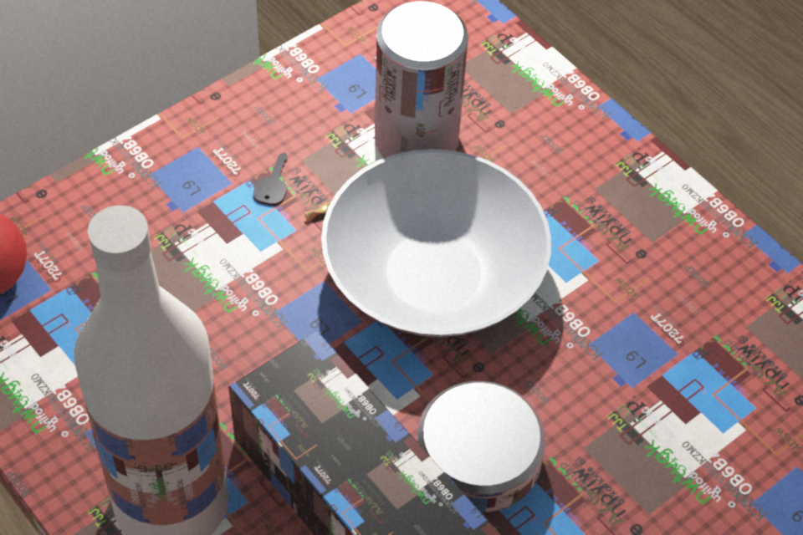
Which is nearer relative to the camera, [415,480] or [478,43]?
[415,480]

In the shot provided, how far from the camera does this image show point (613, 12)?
2.446 m

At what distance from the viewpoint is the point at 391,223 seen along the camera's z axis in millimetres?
1169

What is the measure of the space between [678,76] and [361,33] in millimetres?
1176

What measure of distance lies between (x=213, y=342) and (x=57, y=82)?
1.978 ft

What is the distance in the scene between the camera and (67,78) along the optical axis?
1.626 m

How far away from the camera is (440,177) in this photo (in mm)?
1171

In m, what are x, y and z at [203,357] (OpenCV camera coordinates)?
(-0.111, 0.051, 0.885)

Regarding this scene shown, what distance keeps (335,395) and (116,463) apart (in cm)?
15.2

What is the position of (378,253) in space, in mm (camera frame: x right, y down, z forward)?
(-17, -10, 1158)

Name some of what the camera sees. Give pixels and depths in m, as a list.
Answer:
- can (419, 78): 1.121 m
- bottle (149, 390): 0.864 m

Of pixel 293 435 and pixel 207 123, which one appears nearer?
pixel 293 435

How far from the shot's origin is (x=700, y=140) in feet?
7.554

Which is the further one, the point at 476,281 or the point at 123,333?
the point at 476,281

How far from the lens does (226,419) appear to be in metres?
1.079

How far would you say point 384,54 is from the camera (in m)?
1.121

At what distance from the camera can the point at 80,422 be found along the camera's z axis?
107.4 centimetres

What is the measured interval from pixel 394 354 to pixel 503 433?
114 millimetres
